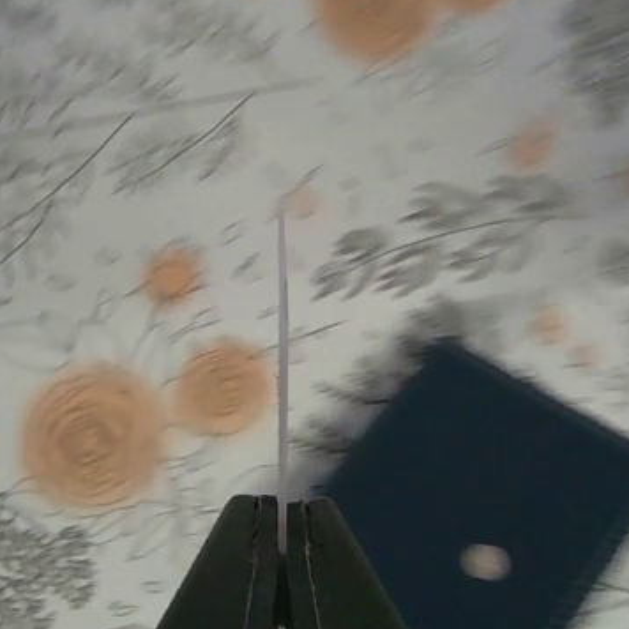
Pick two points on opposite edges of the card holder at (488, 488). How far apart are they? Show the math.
Physical size: about 7.4 cm
Edges: (359, 441), (589, 590)
Apparent size = sqrt((589 - 359)^2 + (590 - 441)^2) = 274 px
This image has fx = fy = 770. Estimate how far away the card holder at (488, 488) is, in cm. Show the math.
Distance from the camera = focal length * physical size / apparent size = 770 * 7.4 / 274 = 20.8 cm
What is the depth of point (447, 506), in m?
0.212
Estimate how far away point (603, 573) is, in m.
0.186
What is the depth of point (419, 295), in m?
0.258
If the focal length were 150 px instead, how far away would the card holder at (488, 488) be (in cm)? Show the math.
Distance from the camera = focal length * physical size / apparent size = 150 * 7.4 / 274 = 4.1 cm
